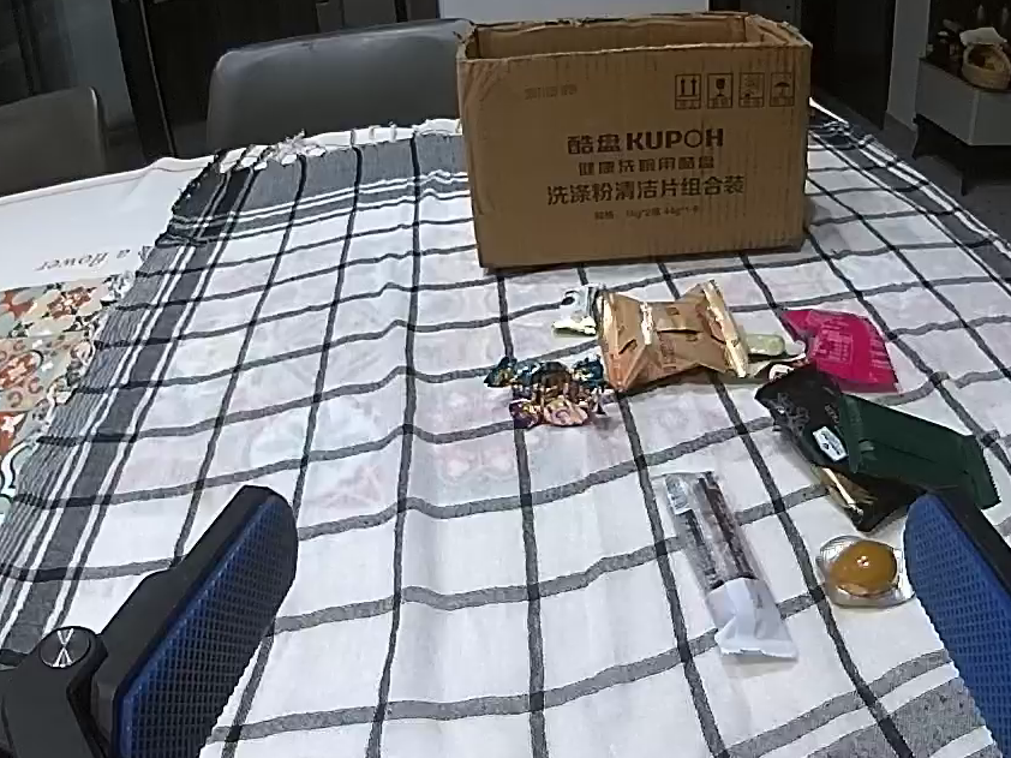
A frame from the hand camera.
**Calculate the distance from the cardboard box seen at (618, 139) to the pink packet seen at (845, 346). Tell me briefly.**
Best guess: 19.7cm.

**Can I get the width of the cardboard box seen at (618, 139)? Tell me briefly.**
That'd be about 22.7cm.

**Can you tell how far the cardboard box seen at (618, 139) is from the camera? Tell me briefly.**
The camera is 47.7cm from the cardboard box seen at (618, 139).

